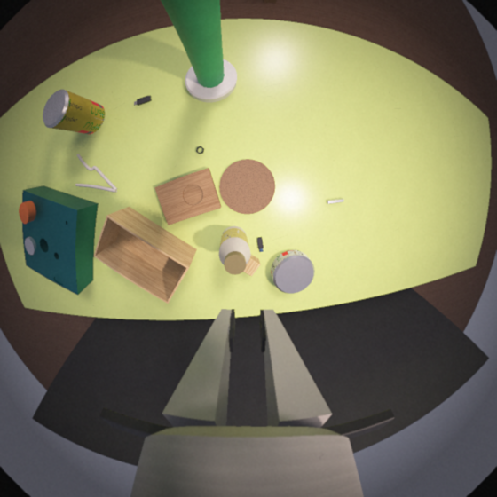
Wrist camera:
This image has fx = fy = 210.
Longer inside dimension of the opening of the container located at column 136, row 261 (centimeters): 15.5 cm
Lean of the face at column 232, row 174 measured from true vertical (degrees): 90°
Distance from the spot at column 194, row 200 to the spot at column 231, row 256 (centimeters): 13.7 cm
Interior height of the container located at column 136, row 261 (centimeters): 7.8 cm
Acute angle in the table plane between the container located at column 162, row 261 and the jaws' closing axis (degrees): 35°
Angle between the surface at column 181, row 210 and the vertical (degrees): 90°
